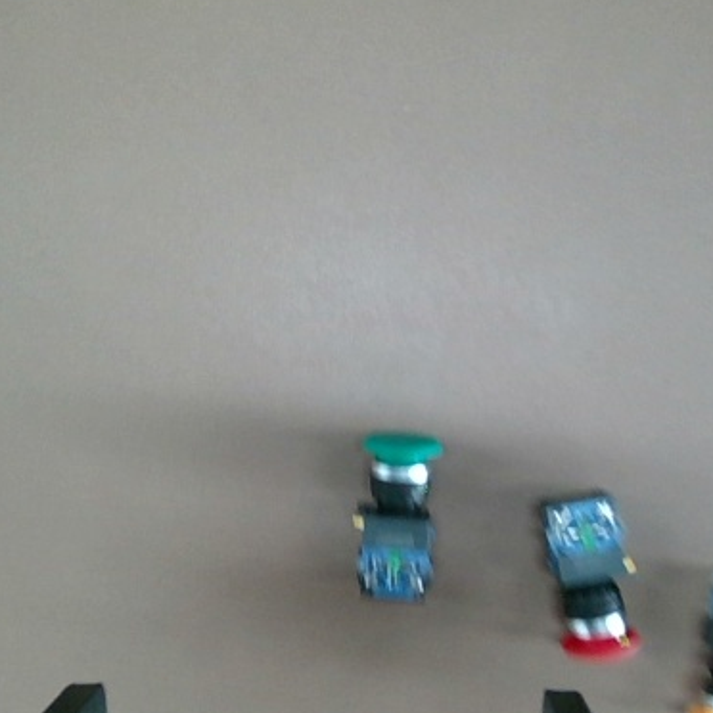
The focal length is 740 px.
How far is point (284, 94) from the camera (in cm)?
36.2
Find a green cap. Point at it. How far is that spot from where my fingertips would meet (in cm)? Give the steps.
Where the fingertips would meet: pixel (331, 708), depth ~ 16.4 cm
Green cap: pixel (399, 449), depth ~ 34.8 cm
Forward = object depth - fingertip depth = 34.8 - 16.4 = 18.4 cm
Right of the fingertips ~ 2.0 cm
Down from the fingertips ~ -5.4 cm
Distance = sqrt(forward**2 + right**2 + down**2) = sqrt(18.4**2 + 2.0**2 + (-5.4)**2) = 19.3 cm
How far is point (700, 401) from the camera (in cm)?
37.1
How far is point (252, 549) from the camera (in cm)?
38.8
